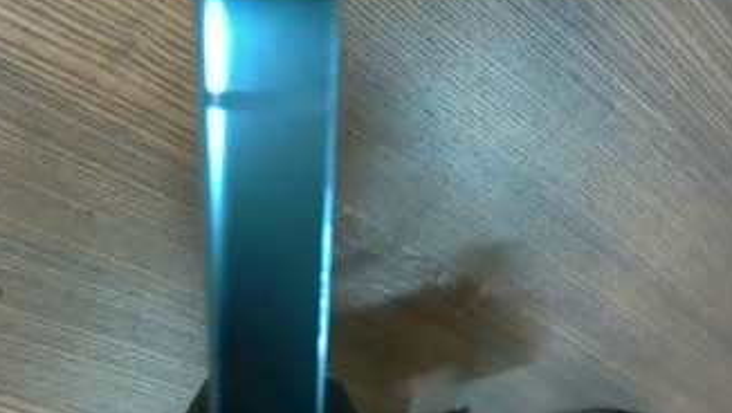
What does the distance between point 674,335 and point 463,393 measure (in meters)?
0.12

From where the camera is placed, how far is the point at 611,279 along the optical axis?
0.36 metres

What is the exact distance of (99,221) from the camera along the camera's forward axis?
23.9 centimetres

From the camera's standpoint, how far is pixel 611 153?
1.021 feet

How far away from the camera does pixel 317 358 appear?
0.195 ft

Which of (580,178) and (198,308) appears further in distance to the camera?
(580,178)

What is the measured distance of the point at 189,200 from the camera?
0.25 m

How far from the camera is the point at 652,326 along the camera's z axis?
0.40 m

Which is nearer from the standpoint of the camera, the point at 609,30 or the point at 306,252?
the point at 306,252

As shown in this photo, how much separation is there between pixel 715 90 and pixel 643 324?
0.434ft

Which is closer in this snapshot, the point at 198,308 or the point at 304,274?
the point at 304,274

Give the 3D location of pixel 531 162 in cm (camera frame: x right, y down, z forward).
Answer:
(6.4, -1.8, 29.8)

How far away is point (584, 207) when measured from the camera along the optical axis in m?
0.32

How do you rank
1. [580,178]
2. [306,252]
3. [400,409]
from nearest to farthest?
[306,252], [580,178], [400,409]

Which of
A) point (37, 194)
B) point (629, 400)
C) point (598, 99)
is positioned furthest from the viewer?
point (629, 400)

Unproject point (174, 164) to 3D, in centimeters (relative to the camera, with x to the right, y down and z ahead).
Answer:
(-6.4, -1.4, 23.7)

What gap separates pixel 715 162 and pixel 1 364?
0.31 m

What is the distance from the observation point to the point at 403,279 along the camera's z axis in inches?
12.15

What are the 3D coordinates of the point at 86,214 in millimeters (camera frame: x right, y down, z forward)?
(-94, 3, 236)

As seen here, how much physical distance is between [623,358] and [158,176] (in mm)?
275

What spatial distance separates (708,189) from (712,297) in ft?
0.26

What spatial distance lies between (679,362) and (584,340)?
0.259ft

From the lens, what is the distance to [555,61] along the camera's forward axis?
273 millimetres
